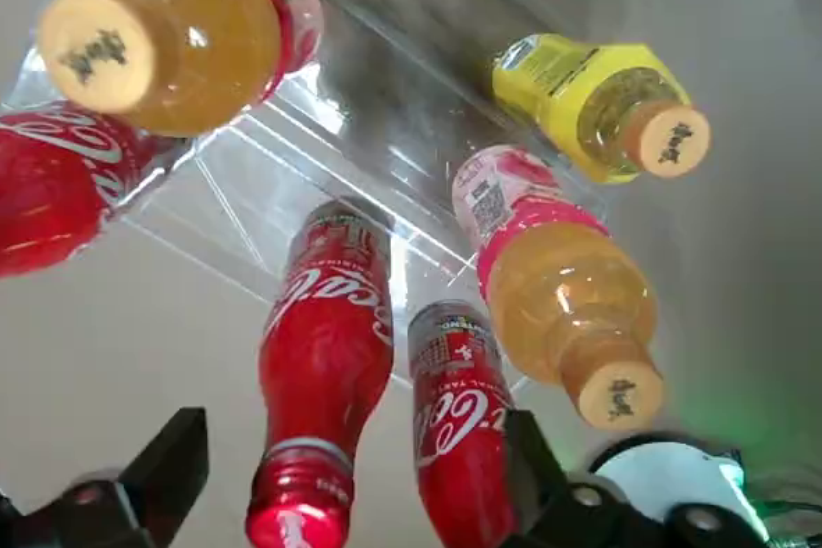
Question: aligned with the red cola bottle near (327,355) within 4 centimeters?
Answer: Yes.

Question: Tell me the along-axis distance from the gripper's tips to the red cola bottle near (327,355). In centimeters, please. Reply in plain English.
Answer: The gripper's remaining advance to be level with the red cola bottle near (327,355) is 2.9 centimeters.

